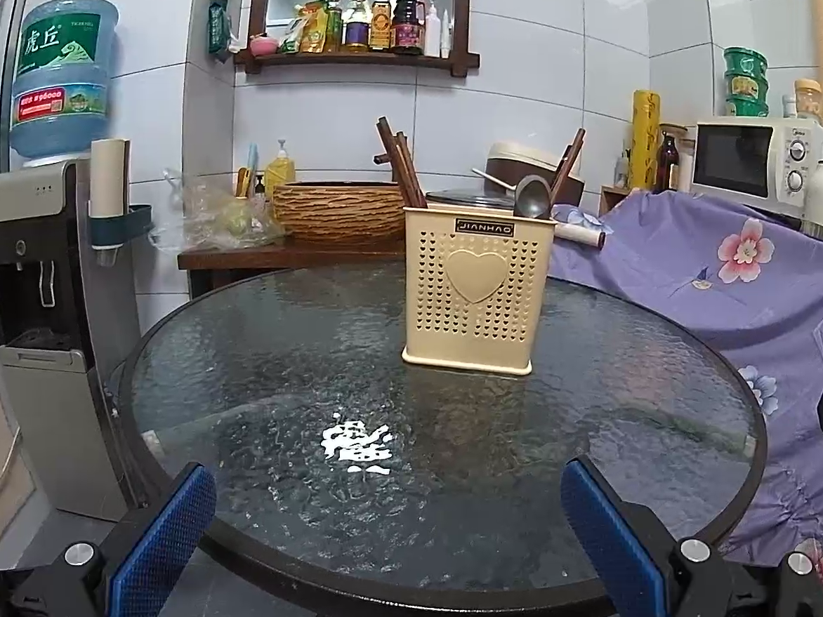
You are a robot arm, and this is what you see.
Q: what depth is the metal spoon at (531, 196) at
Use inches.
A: I'd say 15.4 inches.
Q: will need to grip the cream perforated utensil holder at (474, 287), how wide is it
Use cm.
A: I'd say 13.1 centimeters.
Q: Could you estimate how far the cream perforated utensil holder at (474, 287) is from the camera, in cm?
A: It's about 39.7 centimeters away.
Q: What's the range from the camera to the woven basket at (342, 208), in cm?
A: Approximately 95.0 centimeters.
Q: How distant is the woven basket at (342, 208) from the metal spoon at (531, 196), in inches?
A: Close to 24.9 inches.
